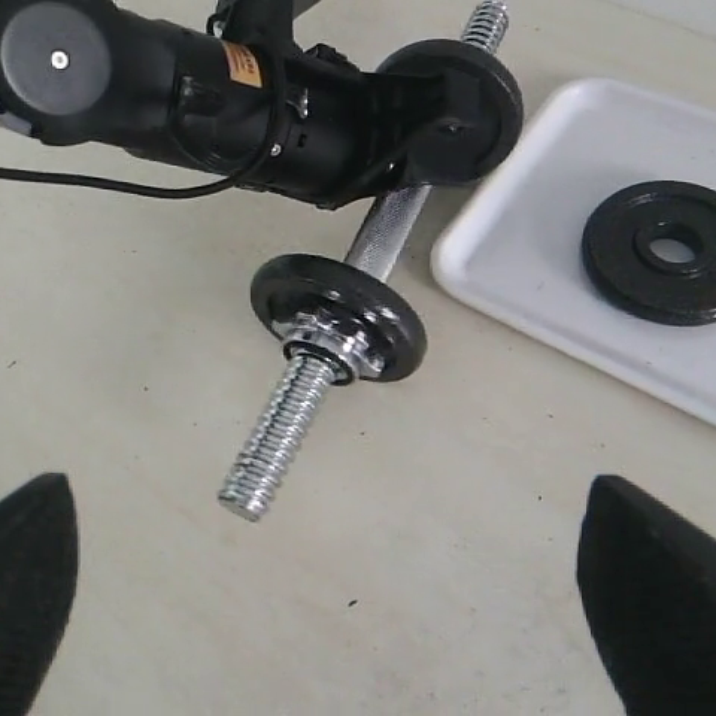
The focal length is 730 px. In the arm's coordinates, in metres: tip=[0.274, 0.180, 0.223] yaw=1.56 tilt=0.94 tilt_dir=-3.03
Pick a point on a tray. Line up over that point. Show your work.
Tray: at (564, 254)
Where the gripper would land: (408, 702)
Gap right in the picture ~ 0.101 m
Gap up in the picture ~ 0.235 m
Picture right, in the arm's axes = (cos(yaw), sin(yaw)) = (cos(1.56), sin(1.56)) = (0.011, 1.000)
Picture up, in the arm's axes = (-sin(yaw), cos(yaw)) = (-1.000, 0.011)
Move = gap right * picture right + gap up * picture up = 0.101 * (0.011, 1.000) + 0.235 * (-1.000, 0.011) = (-0.234, 0.104) m
New position = tip + move = (0.274, 0.180) + (-0.234, 0.104) = (0.040, 0.284) m
Length of the move = sqrt((-0.234)**2 + 0.104**2) = 0.256 m
Lined up before the move (within 0.02 m)? 0.256 >= 0.02, so no
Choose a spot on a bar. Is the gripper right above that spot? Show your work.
Bar: at (385, 230)
Where the gripper would land: (408, 702)
Gap right in the picture ~ 0.001 m
Gap up in the picture ~ 0.208 m
Picture right, in the arm's axes = (cos(yaw), sin(yaw)) = (cos(1.56), sin(1.56)) = (0.011, 1.000)
Picture up, in the arm's axes = (-sin(yaw), cos(yaw)) = (-1.000, 0.011)
Move = gap right * picture right + gap up * picture up = 0.001 * (0.011, 1.000) + 0.208 * (-1.000, 0.011) = (-0.208, 0.003) m
New position = tip + move = (0.274, 0.180) + (-0.208, 0.003) = (0.066, 0.183) m
Length of the move = sqrt((-0.208)**2 + 0.003**2) = 0.208 m
Lined up (within 0.02 m)? 0.208 >= 0.02, so no
